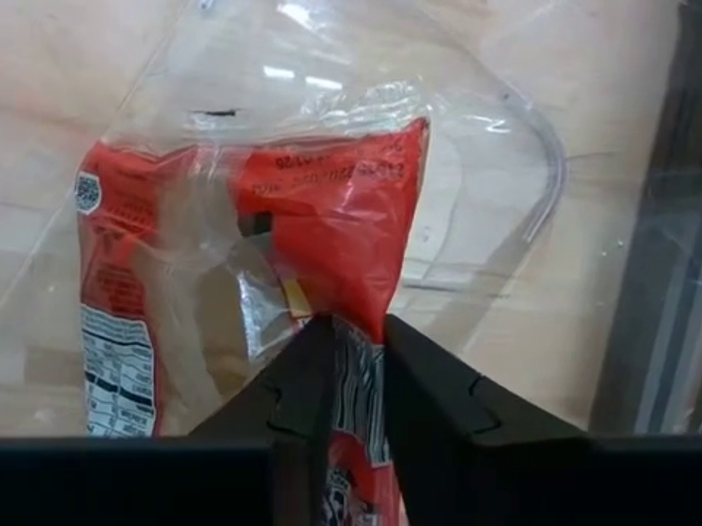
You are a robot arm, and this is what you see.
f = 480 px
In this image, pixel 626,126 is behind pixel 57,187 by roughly 5 centimeters.
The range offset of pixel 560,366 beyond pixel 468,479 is 15 centimeters.
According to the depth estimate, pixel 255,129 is 15 centimeters from the camera.
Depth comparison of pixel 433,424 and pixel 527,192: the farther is pixel 527,192.
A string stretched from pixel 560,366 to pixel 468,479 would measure 16 centimeters.
